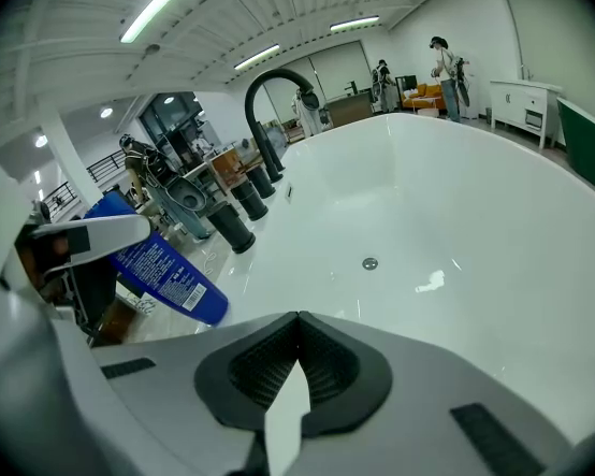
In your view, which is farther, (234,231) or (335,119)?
(335,119)

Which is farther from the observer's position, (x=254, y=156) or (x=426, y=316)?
(x=254, y=156)

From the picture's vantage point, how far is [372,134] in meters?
0.848

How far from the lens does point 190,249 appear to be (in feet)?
6.110

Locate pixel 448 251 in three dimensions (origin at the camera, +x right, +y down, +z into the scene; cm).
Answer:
(60.0, 5.7, 50.4)

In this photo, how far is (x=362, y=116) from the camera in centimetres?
145.0

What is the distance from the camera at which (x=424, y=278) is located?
1.689 feet

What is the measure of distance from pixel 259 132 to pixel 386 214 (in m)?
0.753

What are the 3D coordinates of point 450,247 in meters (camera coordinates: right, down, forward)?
(0.608, 0.040, 0.499)

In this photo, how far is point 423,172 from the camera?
622mm

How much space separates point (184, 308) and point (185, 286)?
0.082 feet

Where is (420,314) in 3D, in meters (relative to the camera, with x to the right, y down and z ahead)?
(0.419, 0.263, 0.444)

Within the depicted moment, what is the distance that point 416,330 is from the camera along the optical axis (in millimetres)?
418

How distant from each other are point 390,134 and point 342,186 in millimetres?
454

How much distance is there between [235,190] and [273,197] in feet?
0.368

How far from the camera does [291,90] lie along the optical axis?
424.8 cm

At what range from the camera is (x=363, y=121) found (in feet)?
2.750

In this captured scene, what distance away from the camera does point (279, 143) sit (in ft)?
16.564

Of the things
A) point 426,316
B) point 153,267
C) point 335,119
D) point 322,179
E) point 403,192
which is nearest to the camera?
point 153,267

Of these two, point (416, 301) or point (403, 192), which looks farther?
point (403, 192)

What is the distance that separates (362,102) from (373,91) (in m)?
4.313

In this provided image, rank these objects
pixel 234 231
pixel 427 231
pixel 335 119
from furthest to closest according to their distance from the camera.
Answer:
pixel 335 119, pixel 427 231, pixel 234 231

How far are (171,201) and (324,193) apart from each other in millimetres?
1782
